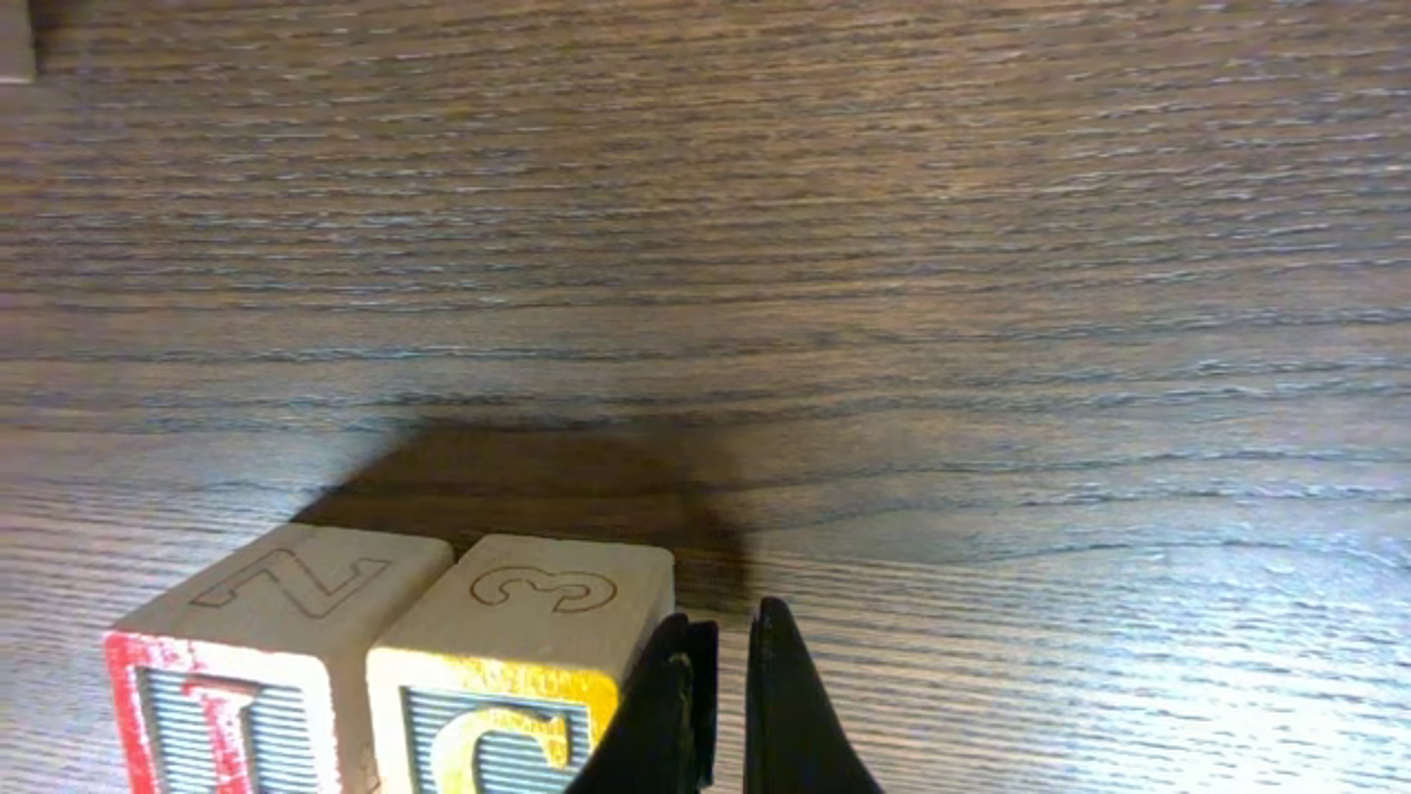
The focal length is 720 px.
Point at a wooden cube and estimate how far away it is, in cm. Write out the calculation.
Pixel: (501, 662)
Edges: (369, 664), (631, 664)
Apparent size = 631 - 369 = 262 px
Actual size: about 3.1 cm
Depth = focal length * actual size / apparent size = 720 * 3.1 / 262 = 8.5 cm
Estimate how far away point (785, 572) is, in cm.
10.2
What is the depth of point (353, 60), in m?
0.094
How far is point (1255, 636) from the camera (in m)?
0.093
